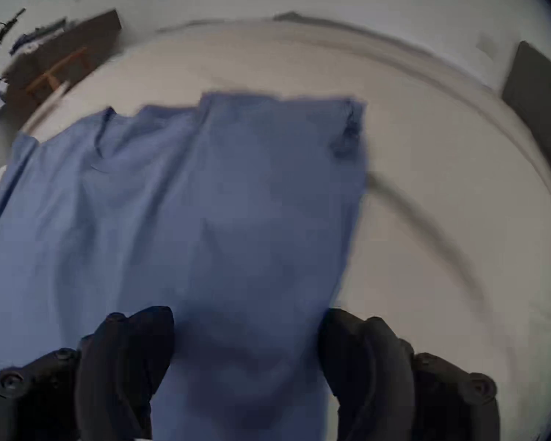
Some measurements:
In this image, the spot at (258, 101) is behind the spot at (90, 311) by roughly 0.097 meters.
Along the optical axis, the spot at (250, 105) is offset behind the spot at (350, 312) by 0.083 meters.
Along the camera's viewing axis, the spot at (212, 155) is 0.159 meters out.
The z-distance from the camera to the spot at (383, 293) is 0.112 meters.
